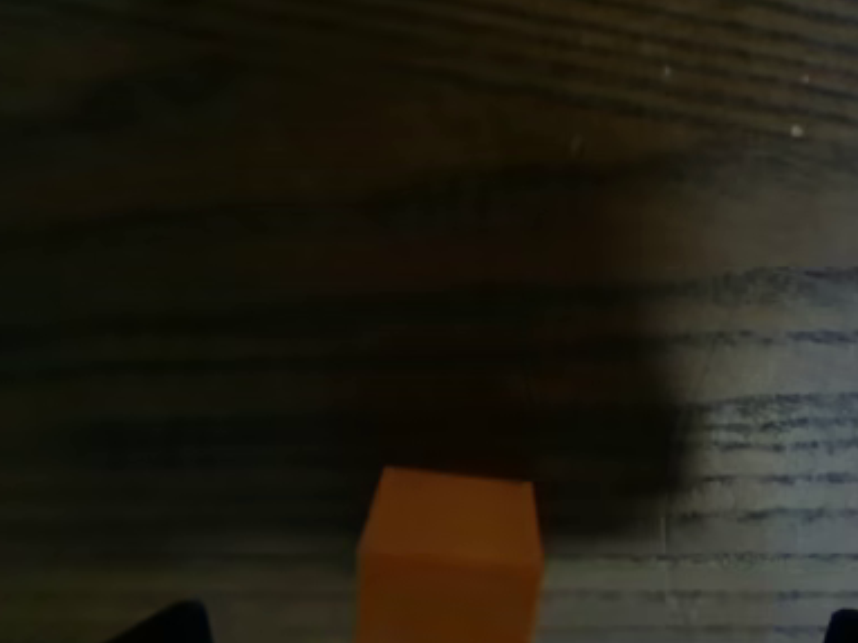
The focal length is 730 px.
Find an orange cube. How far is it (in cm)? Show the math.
Pixel: (449, 590)
Opposite edges: (357, 583), (538, 595)
Span in the image = sqrt((538 - 357)^2 + (595 - 583)^2) = 181 px
Actual span: about 2.4 cm
Distance from the camera = focal length * actual span / span in the image = 730 * 2.4 / 181 = 9.7 cm
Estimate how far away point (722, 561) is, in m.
0.13
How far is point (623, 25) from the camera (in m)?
0.10
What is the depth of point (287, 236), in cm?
11.0
